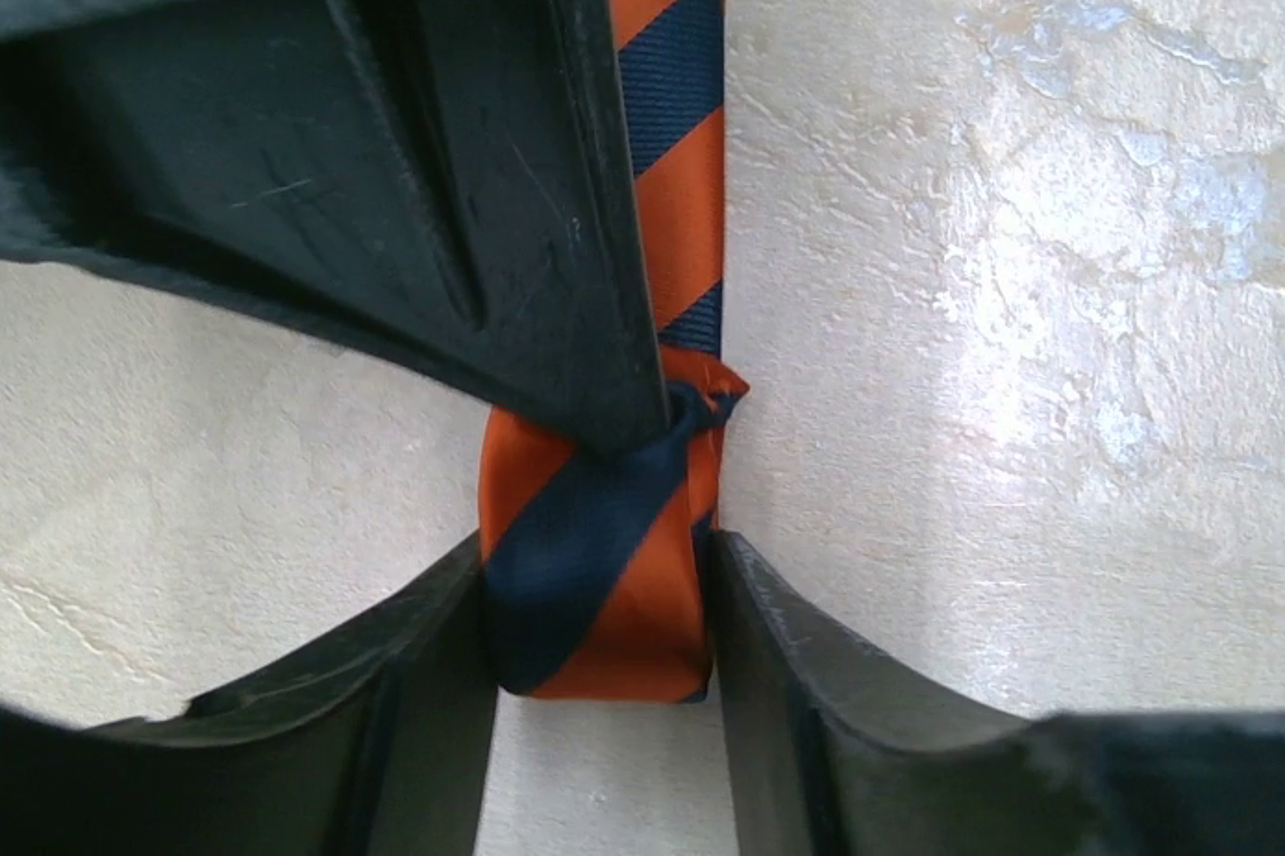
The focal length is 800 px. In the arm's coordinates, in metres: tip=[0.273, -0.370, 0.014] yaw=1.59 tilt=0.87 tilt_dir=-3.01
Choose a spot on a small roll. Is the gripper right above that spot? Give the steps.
Small roll: pixel (597, 579)
Where the gripper would land: (610, 546)
Error right in the image ≈ 0.002 m
Error up in the image ≈ -0.002 m
Image right, in the arm's axes = (cos(yaw), sin(yaw)) = (cos(1.59), sin(1.59)) = (-0.019, 1.000)
Image up, in the arm's axes = (-sin(yaw), cos(yaw)) = (-1.000, -0.019)
Move = error right × image right + error up × image up = 0.002 × (-0.019, 1.000) + (-0.002) × (-1.000, -0.019) = (0.002, 0.002) m
Target = tip + move = (0.273, -0.370) + (0.002, 0.002) = (0.275, -0.368) m
Distance to move = √(0.002² + 0.002²) = 0.003 m
Lined up (within 0.02 m)? 0.003 < 0.02, so yes
